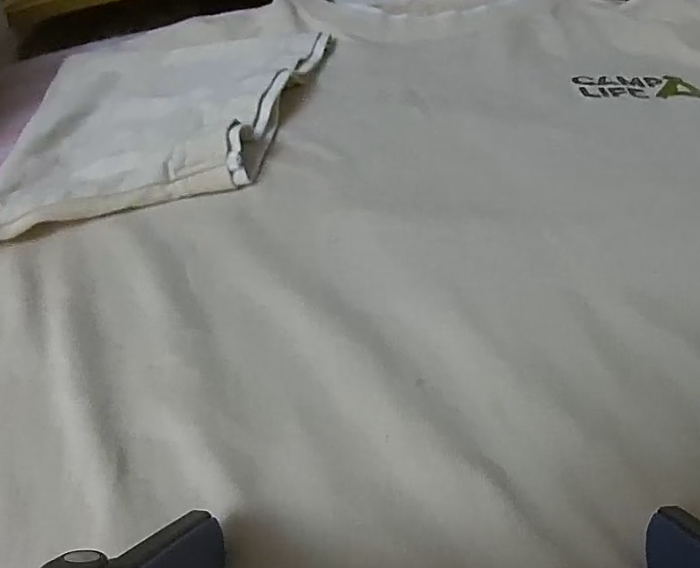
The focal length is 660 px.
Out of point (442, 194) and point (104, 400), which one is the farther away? point (442, 194)
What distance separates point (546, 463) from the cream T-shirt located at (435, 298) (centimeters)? approximately 6.7 cm
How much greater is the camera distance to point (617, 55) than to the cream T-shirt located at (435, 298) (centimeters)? approximately 14.3 cm
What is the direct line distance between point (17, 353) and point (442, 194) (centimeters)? approximately 16.4 cm
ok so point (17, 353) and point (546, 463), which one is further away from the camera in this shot point (17, 353)
